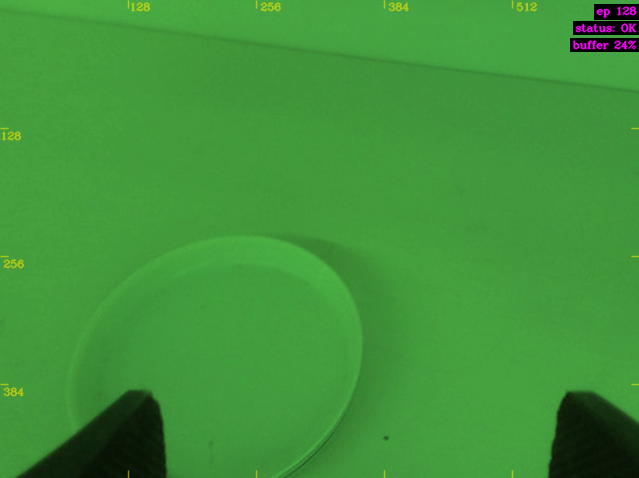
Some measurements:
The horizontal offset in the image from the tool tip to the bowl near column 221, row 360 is 7 centimeters to the left.
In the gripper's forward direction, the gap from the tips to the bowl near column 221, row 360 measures 32 centimeters.
